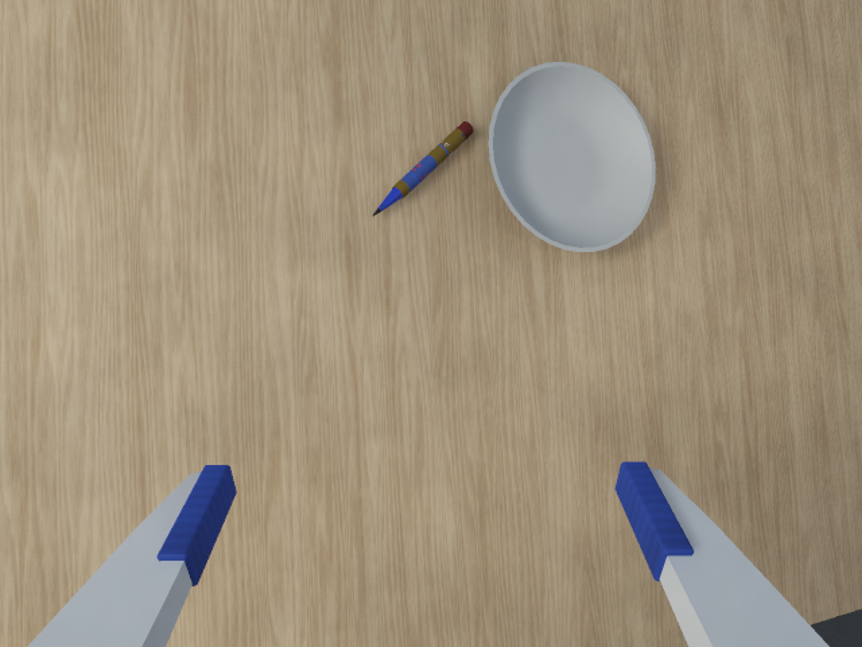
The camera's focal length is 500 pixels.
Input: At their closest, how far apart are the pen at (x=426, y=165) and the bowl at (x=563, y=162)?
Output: 1.3 centimetres
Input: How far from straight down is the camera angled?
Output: 19 deg
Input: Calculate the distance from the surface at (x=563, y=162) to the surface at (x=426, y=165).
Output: 10.3 centimetres
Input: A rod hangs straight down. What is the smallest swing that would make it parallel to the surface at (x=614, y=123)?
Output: 51 deg
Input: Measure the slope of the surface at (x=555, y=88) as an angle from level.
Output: 40 deg
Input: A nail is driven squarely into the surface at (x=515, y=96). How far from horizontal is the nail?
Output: 44 deg
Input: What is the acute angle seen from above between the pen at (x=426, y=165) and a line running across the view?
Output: 46 deg
